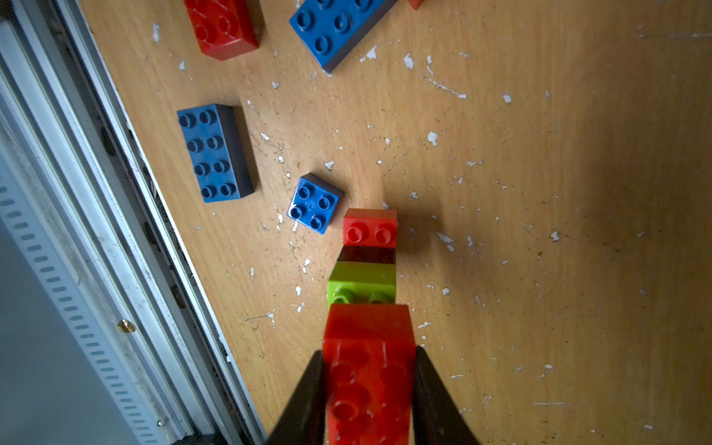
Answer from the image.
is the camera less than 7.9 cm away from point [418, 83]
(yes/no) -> No
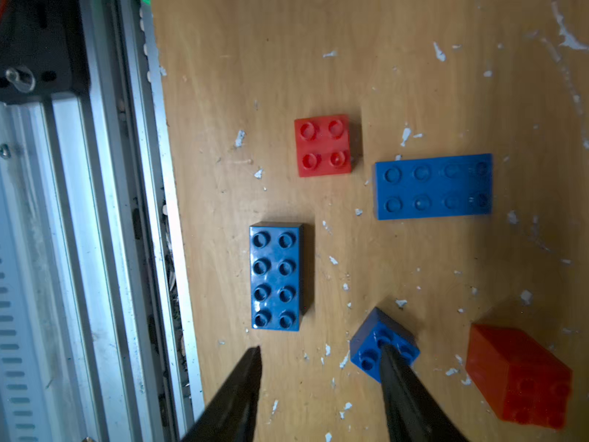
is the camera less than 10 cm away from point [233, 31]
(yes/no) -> No
